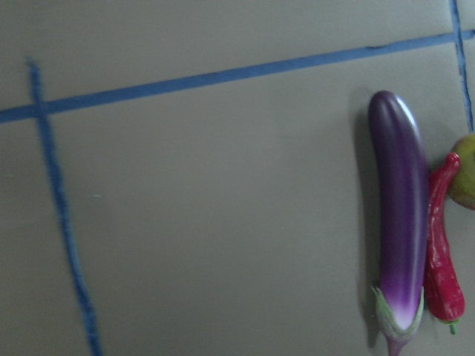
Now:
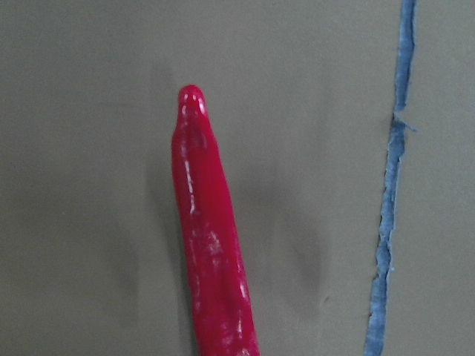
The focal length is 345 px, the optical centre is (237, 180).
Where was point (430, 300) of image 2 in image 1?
out of view
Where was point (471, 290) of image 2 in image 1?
out of view
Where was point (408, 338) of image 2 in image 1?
out of view
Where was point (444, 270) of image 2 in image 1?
out of view
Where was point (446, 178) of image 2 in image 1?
out of view
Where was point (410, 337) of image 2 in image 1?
out of view
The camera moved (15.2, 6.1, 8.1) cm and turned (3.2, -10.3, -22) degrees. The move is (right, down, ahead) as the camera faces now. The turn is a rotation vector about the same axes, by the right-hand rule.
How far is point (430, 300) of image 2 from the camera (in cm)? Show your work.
In image 1: out of view, so can't triangulate
Depth: about 18.2 cm
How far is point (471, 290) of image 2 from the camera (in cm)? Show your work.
In image 1: out of view, so can't triangulate
Depth: about 18.3 cm
